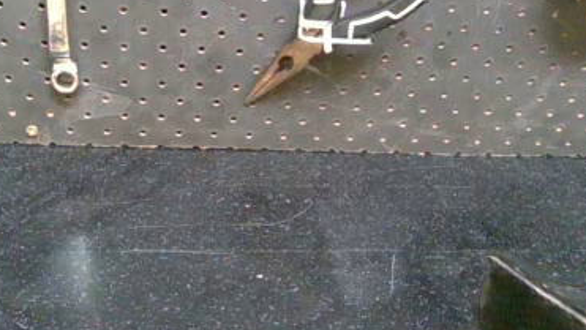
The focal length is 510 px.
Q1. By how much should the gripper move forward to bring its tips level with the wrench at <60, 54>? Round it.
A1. 24 cm

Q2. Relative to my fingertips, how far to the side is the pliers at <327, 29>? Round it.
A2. right 5 cm

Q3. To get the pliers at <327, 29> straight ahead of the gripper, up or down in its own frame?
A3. down

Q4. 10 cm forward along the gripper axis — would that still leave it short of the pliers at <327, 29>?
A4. yes

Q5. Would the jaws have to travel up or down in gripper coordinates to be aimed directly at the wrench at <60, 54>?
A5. down

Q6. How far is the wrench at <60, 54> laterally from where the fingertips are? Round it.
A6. left 12 cm

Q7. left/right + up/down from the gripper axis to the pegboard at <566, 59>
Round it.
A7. right 23 cm, down 6 cm

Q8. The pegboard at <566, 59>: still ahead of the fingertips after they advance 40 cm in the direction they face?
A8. no

